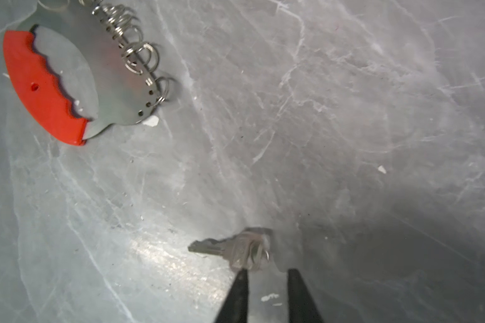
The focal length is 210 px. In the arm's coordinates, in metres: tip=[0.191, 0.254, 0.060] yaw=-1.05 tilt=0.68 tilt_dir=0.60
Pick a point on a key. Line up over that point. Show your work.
Key: at (237, 250)
Going straight down, the gripper lands at: (269, 255)
Gap right in the image ≈ -0.021 m
Gap up in the image ≈ 0.003 m
Image right, in the arm's axes = (cos(yaw), sin(yaw)) = (cos(-1.05), sin(-1.05)) = (0.498, -0.867)
Image up, in the arm's axes = (-sin(yaw), cos(yaw)) = (0.867, 0.498)
Move = gap right × image right + gap up × image up = -0.021 × (0.498, -0.867) + 0.003 × (0.867, 0.498) = (-0.008, 0.020) m
Goal = tip + move = (0.191, 0.254) + (-0.008, 0.020) = (0.183, 0.274) m
Length of the move = √((-0.008)² + 0.020²) = 0.022 m
Already lined up (within 0.02 m)? 0.022 ≥ 0.02, so no
